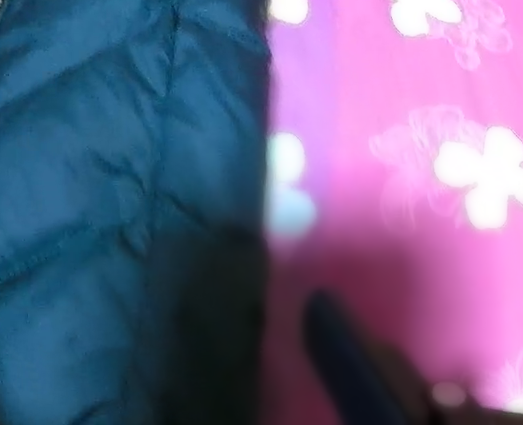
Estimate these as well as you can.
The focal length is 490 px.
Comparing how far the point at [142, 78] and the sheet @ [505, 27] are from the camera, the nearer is the point at [142, 78].
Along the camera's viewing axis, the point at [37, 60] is 5.3 inches out.
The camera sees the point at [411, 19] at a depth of 6.9 inches.
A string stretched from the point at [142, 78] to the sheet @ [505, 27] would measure 6.0 inches.
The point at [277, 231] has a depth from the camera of 5.8 inches.
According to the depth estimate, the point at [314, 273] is 5.6 inches from the camera.
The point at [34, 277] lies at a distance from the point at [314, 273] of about 3.1 inches.
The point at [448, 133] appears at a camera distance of 6.3 inches.
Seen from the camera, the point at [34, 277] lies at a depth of 4.4 inches.
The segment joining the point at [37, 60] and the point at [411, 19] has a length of 5.5 inches.
